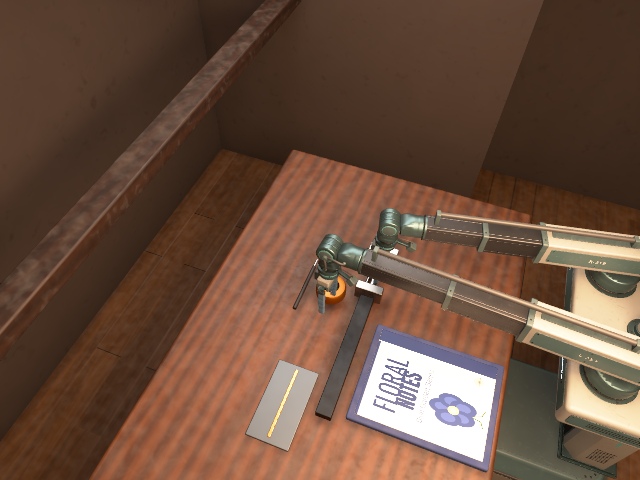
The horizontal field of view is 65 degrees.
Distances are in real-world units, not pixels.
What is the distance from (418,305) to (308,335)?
0.38 meters

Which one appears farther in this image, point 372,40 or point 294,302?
point 372,40

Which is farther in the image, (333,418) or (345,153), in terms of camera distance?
(345,153)

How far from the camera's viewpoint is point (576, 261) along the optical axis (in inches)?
56.38

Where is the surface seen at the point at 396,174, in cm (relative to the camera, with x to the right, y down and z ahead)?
(43.3, -37.0, 286.0)

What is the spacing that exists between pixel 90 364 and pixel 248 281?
1075 mm

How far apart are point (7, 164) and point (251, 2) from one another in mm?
1323

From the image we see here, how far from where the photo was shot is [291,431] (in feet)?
4.59

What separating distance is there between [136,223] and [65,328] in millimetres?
600

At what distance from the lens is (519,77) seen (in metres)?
2.66

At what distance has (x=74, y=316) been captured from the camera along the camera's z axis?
2299mm

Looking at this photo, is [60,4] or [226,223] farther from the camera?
[226,223]

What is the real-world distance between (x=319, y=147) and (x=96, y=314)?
1.48 meters

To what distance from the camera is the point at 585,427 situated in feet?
4.27

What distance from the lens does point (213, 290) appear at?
168.9 cm

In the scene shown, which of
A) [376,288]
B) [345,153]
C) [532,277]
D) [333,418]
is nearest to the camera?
[333,418]

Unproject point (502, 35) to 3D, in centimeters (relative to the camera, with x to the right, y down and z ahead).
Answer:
(75.3, -84.4, 208.9)

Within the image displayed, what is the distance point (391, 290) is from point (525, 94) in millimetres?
1634

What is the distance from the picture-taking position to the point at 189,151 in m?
2.85

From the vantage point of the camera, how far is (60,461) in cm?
203.5

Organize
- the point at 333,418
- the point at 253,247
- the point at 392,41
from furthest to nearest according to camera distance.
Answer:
1. the point at 392,41
2. the point at 253,247
3. the point at 333,418

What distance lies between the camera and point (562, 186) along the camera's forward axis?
306.2cm

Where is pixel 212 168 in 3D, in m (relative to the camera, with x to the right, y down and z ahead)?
(-0.661, -0.440, 3.112)
